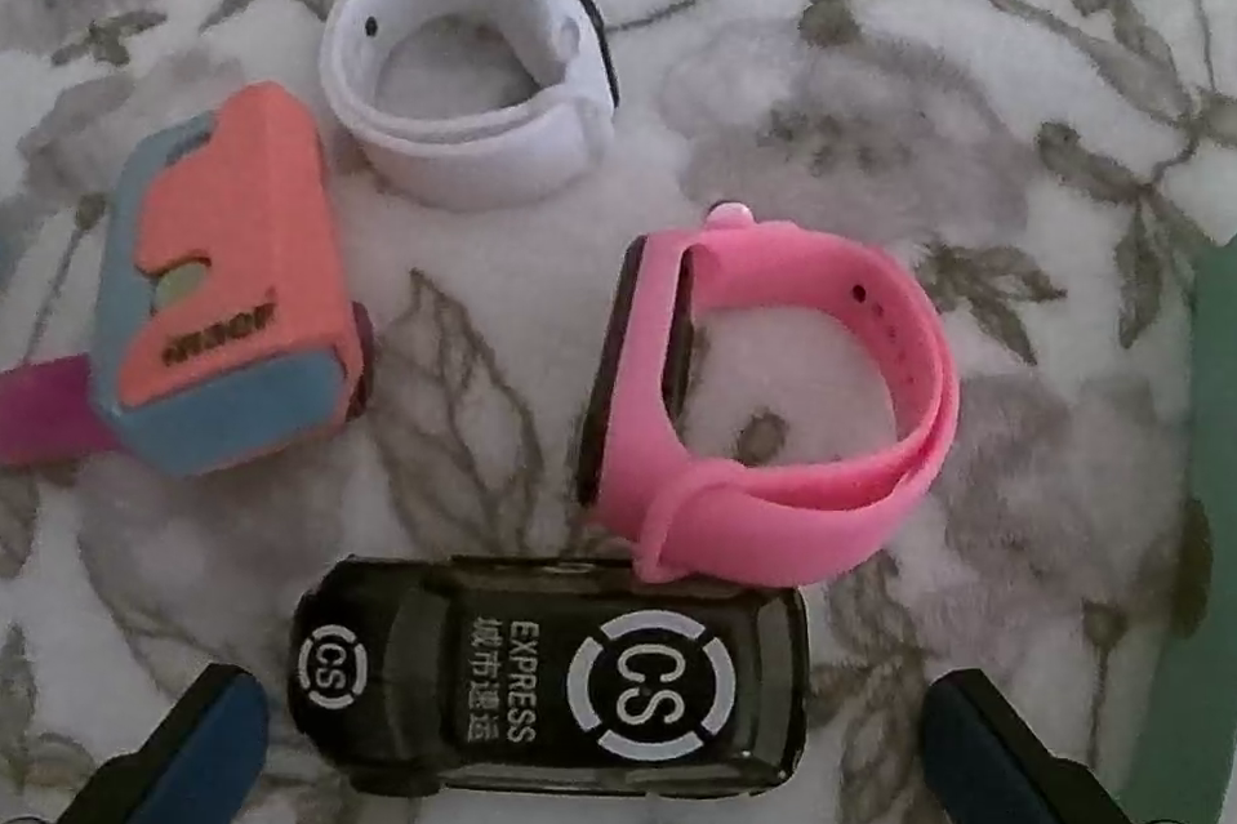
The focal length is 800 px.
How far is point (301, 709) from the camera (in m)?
0.098
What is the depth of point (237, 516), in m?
0.121
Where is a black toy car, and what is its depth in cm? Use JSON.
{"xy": [551, 677], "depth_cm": 8.7}
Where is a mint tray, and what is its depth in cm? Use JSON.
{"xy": [1206, 510], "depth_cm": 10.3}
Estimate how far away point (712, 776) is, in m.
0.087
